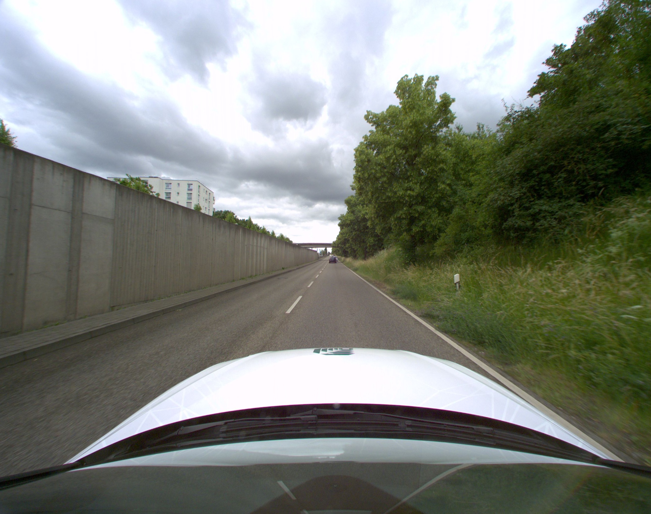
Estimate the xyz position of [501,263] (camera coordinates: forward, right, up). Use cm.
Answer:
(666, 469, -22)

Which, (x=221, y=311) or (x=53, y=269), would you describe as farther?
(x=221, y=311)

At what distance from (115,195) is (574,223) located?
11597mm

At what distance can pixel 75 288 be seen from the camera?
17.9 feet

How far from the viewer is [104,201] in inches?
241

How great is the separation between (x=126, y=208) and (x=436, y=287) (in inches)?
353

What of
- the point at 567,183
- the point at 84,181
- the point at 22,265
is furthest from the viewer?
the point at 567,183

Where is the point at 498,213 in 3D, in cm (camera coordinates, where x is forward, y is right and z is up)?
(786, 544, 134)

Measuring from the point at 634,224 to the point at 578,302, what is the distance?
268 cm

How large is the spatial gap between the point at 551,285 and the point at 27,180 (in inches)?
381

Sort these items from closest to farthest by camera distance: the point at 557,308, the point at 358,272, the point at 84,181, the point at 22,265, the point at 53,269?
1. the point at 557,308
2. the point at 22,265
3. the point at 53,269
4. the point at 84,181
5. the point at 358,272

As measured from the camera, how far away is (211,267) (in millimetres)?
11626

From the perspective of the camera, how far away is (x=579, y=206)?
19.3ft

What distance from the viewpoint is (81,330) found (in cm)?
480

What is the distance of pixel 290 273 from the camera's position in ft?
80.7

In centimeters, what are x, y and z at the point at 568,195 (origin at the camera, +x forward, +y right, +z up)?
(635, 623, 154)

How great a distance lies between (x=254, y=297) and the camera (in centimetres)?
957

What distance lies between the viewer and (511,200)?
23.3 feet

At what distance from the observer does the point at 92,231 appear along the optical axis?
5.80 m

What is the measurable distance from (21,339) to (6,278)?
1.11 m

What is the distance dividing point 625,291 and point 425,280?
199 inches

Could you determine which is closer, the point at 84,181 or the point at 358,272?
the point at 84,181
